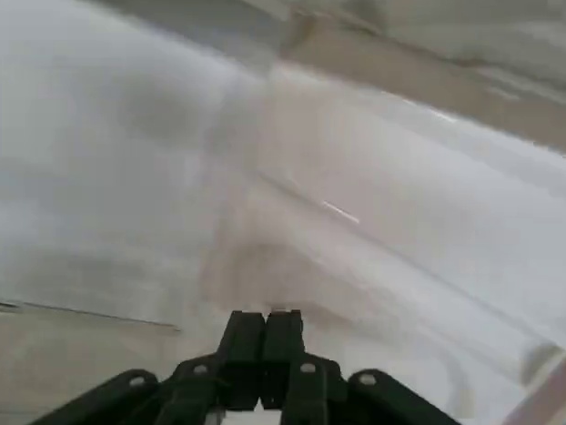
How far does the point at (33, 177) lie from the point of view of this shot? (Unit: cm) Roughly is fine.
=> It's roughly 22 centimetres from the lens.
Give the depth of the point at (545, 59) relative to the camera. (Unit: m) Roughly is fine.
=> Close to 0.27 metres.
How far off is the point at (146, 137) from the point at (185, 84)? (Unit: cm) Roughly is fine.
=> Best guess: 4 centimetres.
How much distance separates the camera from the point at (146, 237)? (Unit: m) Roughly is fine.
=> The point at (146, 237) sits about 0.26 metres away.
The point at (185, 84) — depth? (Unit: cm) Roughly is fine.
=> Estimated at 22 centimetres.
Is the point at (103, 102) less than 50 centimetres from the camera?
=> Yes
